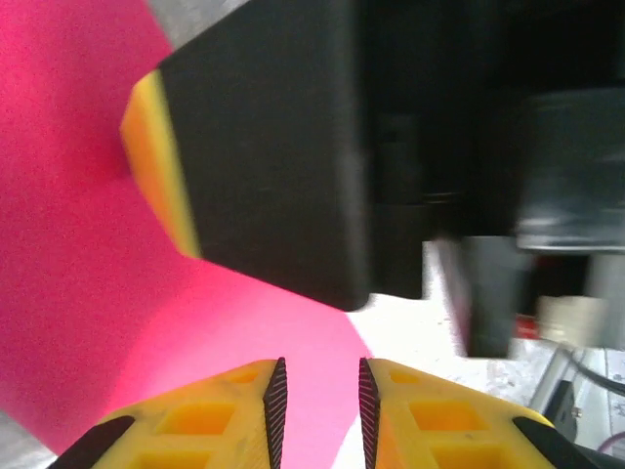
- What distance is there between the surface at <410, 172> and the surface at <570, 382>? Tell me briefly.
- Approximately 46.0 cm.
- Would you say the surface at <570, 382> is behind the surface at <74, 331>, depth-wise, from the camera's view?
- yes
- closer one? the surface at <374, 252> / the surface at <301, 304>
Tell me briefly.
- That would be the surface at <374, 252>.
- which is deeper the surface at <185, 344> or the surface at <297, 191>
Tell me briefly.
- The surface at <185, 344> lies farther out.
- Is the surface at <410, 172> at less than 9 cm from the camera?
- yes
